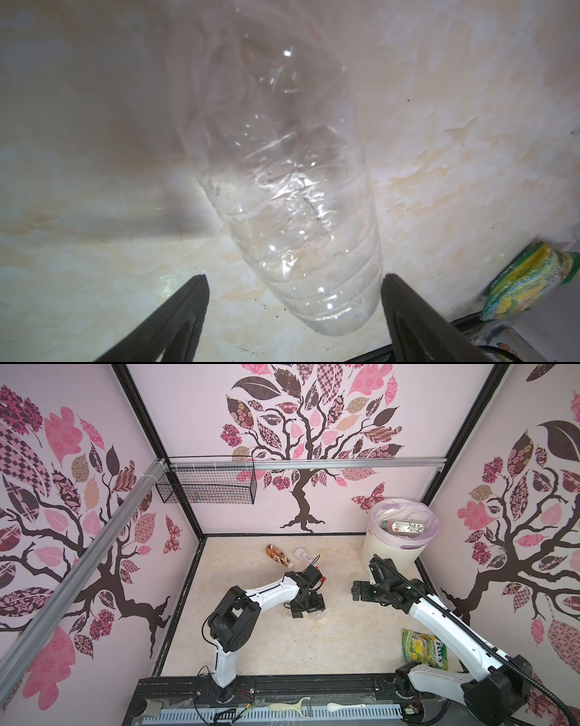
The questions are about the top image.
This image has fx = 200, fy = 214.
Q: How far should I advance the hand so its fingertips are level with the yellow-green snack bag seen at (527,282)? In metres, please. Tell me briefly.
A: 0.119 m or so.
